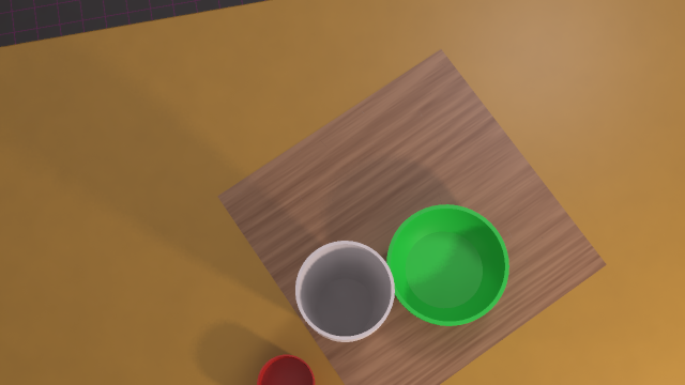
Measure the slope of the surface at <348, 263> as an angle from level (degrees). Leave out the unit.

84

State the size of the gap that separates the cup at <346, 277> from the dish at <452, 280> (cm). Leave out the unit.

1

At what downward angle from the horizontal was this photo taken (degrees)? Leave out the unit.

77

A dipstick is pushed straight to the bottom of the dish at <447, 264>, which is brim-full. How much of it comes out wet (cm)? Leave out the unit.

4

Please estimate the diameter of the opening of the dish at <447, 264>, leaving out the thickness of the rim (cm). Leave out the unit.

12

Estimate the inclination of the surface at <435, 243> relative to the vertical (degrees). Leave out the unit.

90

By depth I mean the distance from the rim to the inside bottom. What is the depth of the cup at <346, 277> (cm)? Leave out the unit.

14

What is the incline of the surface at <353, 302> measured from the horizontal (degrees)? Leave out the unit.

0

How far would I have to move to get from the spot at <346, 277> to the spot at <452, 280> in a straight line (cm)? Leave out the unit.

11

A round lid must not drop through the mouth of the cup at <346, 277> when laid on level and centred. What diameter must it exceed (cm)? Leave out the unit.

8

